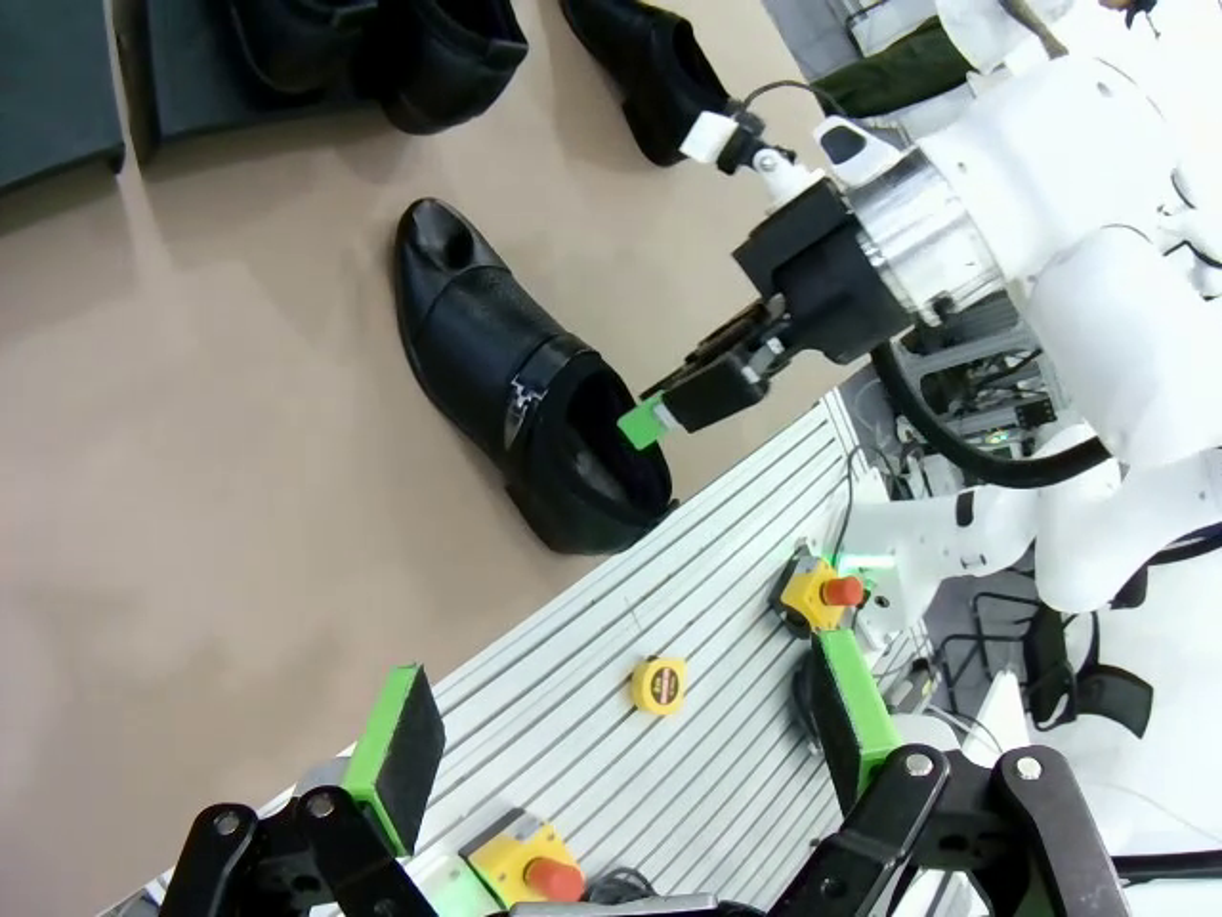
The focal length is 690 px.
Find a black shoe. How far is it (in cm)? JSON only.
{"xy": [501, 373], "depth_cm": 42.0}
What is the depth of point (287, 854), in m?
0.089
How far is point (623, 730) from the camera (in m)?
0.683
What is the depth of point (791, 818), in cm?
83.1
